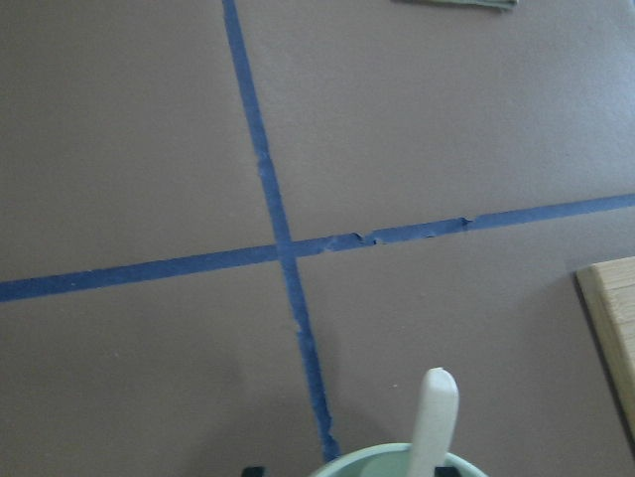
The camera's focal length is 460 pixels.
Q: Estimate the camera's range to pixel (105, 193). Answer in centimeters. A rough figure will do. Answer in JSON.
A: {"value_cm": 26}
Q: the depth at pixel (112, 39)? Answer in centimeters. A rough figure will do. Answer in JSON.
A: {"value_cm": 28}
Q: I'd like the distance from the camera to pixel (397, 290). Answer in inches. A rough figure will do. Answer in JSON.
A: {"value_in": 11}
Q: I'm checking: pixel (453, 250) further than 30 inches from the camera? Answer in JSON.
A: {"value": false}
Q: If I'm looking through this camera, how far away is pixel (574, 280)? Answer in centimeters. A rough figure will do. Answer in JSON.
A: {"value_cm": 33}
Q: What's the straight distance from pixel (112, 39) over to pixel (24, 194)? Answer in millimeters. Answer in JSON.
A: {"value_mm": 110}
